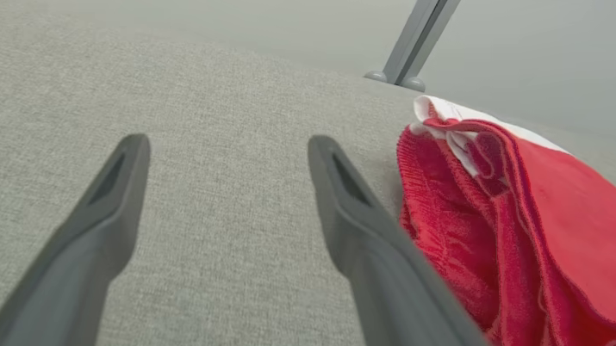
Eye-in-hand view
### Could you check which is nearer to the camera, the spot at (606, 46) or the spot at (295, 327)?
The spot at (295, 327).

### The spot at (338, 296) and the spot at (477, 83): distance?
About 631 mm.

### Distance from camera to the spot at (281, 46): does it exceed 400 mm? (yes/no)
Yes.

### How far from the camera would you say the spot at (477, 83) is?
About 736 mm.

